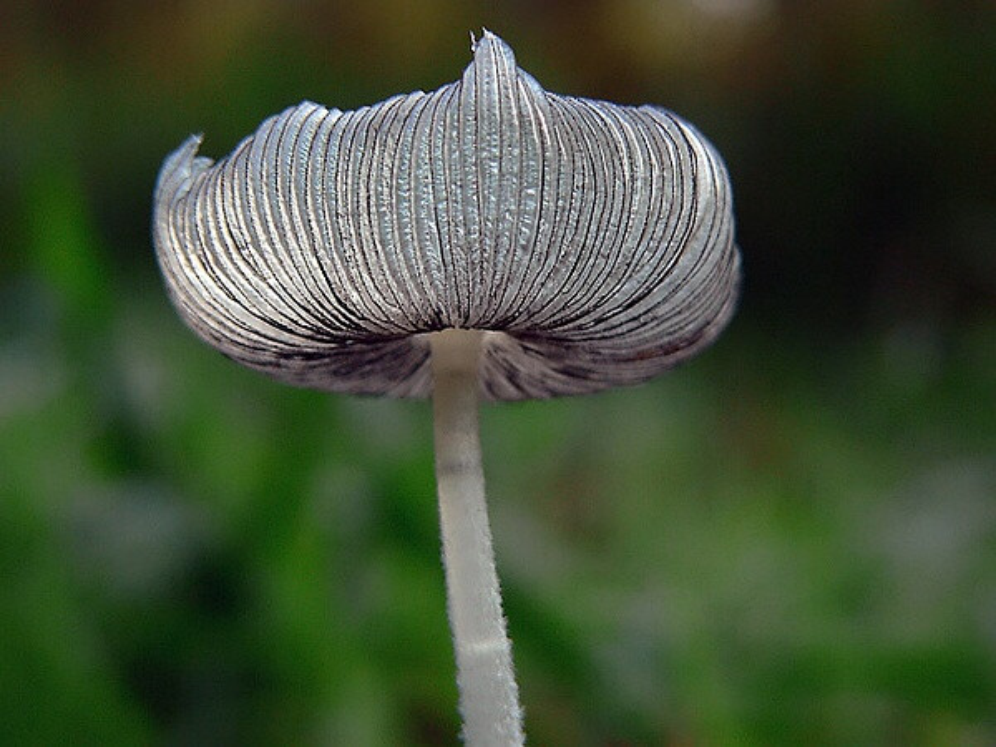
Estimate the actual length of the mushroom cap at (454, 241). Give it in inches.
1.1 in.
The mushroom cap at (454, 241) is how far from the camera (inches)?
3.3 in.
